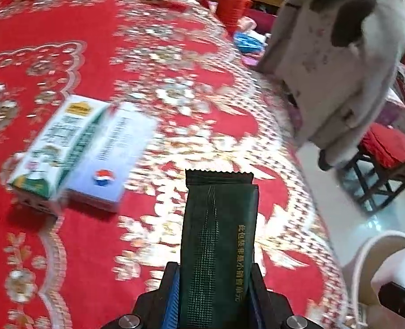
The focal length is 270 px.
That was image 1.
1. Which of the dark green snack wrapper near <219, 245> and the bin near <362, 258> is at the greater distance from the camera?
bin
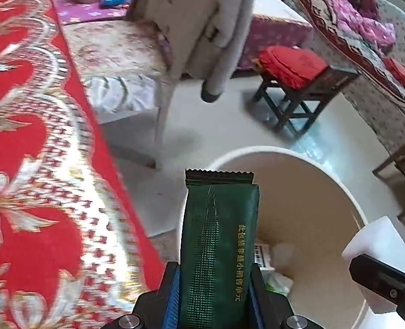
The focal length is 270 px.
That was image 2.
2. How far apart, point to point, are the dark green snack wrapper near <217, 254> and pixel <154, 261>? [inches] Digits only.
4.1
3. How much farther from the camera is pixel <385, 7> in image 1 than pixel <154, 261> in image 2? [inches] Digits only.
12.2
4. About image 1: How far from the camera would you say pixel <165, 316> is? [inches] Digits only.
2.9
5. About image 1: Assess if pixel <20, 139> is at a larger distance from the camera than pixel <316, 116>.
No
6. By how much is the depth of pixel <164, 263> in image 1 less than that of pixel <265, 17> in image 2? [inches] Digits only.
44.6
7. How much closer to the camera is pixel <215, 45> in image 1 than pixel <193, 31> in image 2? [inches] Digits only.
6.9
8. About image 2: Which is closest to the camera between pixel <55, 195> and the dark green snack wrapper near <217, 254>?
dark green snack wrapper near <217, 254>
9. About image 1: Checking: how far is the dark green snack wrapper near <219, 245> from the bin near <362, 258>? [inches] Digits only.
11.8
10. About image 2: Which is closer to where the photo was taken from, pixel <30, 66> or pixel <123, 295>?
pixel <123, 295>
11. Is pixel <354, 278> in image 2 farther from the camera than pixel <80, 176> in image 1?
No
